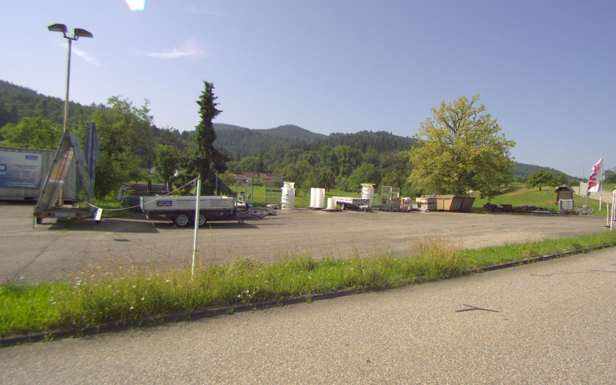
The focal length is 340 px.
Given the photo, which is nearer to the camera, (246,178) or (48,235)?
(48,235)

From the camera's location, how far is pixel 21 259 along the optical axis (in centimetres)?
652

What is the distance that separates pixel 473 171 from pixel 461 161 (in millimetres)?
1582

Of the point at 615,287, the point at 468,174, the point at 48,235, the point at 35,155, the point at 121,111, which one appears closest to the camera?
the point at 615,287

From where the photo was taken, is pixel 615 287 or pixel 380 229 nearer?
pixel 615 287

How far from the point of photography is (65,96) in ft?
43.5

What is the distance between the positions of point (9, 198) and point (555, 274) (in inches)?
946

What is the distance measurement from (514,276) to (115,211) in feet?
47.7

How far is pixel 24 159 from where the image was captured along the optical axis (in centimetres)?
1801

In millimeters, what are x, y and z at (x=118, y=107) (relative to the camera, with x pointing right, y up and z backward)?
(-20092, 8653, -37160)

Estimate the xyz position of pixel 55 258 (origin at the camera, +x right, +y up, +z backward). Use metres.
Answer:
(-4.82, -1.23, -6.70)

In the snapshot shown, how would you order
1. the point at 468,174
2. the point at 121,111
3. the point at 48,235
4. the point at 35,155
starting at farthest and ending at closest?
the point at 121,111
the point at 468,174
the point at 35,155
the point at 48,235

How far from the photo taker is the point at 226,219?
1453 centimetres

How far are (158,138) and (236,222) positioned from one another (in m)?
24.7

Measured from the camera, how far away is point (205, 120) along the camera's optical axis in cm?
2484

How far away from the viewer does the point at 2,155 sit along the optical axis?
17.6 m

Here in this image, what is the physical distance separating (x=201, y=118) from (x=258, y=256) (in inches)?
757

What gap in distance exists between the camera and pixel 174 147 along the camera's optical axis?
32.2m

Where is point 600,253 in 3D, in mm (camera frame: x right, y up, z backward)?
(8349, -1682, -9554)

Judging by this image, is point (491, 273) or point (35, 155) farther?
point (35, 155)

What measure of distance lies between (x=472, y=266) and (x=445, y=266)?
2.76ft

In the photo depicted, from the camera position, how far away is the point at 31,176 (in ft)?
59.7

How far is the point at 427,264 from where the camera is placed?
6.82 m
